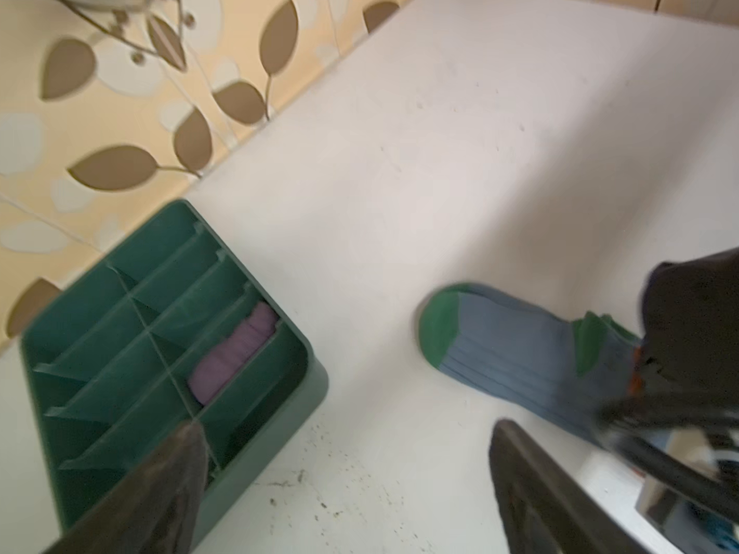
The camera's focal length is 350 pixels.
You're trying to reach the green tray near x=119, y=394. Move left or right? left
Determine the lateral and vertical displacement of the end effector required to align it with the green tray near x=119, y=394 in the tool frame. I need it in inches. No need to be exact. left by 10; down by 9
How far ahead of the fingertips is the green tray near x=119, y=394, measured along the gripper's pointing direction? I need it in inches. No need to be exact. 9
